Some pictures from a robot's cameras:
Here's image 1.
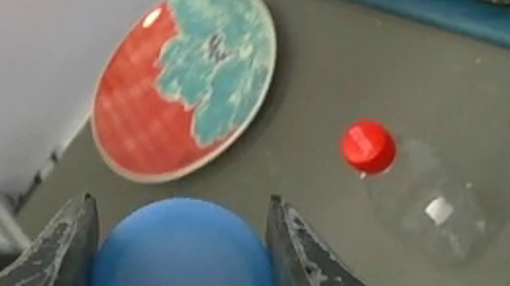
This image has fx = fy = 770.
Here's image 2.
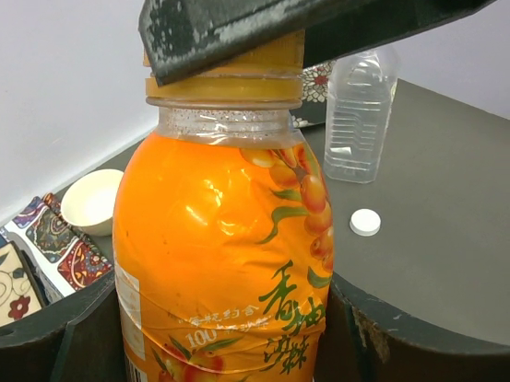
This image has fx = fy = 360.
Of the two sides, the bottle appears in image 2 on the right.
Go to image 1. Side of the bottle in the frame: right.
